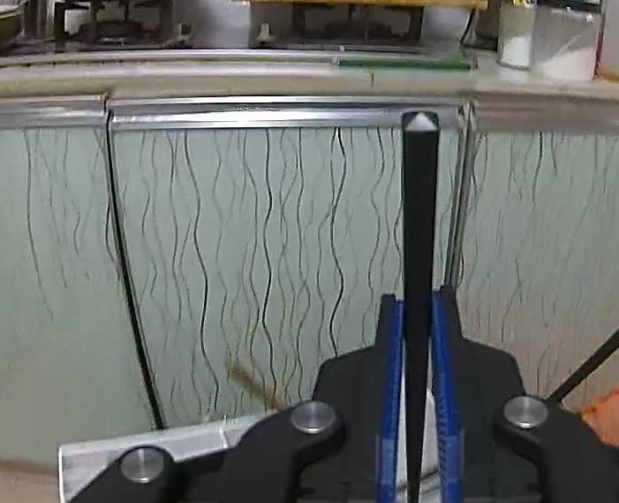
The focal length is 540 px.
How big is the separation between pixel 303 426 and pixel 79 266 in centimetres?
70.7

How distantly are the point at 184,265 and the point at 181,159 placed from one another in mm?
146

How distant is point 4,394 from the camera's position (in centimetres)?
81.4

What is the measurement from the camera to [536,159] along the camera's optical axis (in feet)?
2.191

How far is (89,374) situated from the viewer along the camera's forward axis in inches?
31.29

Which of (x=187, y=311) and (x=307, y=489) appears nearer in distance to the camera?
(x=307, y=489)

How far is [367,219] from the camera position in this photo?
0.706 metres

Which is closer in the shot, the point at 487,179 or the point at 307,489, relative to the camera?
the point at 307,489

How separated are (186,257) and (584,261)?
57.8cm

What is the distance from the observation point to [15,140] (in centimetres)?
62.5

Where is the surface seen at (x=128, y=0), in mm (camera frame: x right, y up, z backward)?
(-319, 400, -804)

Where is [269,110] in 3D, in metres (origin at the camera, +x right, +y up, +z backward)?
(-0.050, 0.166, -0.632)

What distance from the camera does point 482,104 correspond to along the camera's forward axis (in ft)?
2.076

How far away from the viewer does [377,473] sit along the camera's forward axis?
0.072m

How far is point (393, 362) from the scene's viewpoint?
0.317ft

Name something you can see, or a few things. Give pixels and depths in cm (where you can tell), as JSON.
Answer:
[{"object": "black chopstick", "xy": [416, 265]}, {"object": "pale green cabinet doors", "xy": [270, 247], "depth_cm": 71.6}]

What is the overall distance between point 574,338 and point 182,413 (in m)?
0.652
